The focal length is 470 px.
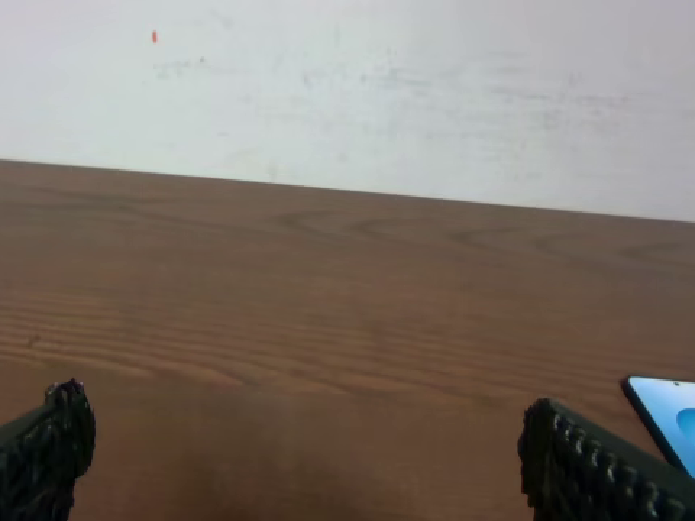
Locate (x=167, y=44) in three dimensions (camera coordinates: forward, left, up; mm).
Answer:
(526, 209, 251)

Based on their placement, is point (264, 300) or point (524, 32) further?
point (524, 32)

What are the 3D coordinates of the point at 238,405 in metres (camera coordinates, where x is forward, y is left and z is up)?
(0.303, 0.072, -0.095)

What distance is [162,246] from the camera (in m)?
0.455

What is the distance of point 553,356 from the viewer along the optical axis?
0.385m

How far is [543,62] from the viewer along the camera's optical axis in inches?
21.74

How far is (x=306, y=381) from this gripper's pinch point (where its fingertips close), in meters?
0.241

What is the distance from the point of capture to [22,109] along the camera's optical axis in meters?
0.556

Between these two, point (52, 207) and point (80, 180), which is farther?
point (80, 180)

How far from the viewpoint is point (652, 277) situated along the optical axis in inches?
20.36

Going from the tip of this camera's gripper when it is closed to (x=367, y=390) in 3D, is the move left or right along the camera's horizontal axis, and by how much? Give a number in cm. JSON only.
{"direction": "right", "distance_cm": 2.2}

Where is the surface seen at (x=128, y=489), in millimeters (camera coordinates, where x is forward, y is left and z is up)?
(245, 119, -125)

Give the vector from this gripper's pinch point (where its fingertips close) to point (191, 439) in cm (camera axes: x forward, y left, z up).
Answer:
(18.2, 8.5, -7.5)

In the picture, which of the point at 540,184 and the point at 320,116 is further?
the point at 540,184

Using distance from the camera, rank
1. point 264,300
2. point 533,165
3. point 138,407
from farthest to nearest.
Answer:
point 533,165 > point 264,300 > point 138,407

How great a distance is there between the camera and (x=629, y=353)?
401mm

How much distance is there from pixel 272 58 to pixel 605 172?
0.439 metres

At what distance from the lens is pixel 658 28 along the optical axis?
0.539 m

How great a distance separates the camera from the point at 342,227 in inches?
20.86

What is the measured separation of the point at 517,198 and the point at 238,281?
40.0 centimetres

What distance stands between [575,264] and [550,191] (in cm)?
14.7

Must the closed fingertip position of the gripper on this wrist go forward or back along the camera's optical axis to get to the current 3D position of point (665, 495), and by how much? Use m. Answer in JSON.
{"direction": "back", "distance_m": 0.029}

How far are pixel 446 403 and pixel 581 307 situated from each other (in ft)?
0.650

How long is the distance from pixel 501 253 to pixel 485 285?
0.245 feet

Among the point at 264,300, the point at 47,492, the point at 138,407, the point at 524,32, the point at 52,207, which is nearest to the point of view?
the point at 47,492

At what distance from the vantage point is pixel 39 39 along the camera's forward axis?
518 mm

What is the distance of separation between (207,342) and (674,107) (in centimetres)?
59.4
